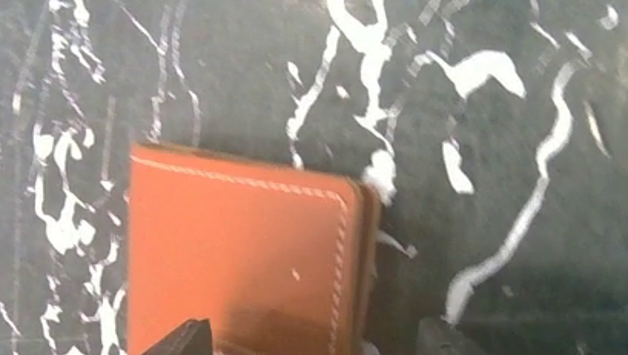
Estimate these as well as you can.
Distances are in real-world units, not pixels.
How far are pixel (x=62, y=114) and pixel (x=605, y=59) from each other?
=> ~6.5 inches
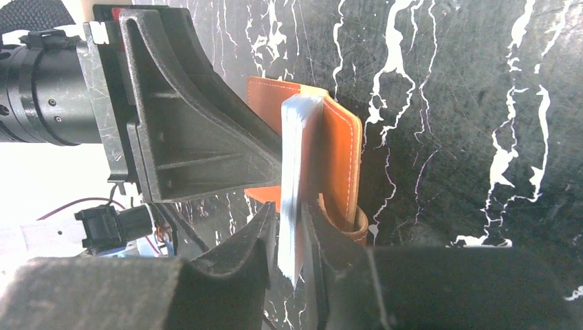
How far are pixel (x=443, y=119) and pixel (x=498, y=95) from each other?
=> ~0.9 inches
